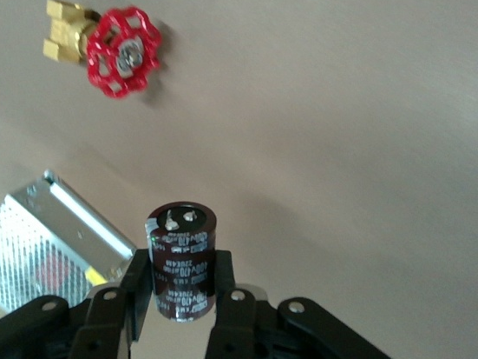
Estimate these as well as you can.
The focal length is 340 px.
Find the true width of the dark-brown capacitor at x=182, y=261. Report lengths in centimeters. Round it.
3
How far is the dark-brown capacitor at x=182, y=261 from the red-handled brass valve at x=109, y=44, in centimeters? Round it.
12
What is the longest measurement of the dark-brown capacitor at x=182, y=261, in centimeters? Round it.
5
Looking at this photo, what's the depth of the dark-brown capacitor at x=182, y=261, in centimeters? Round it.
14
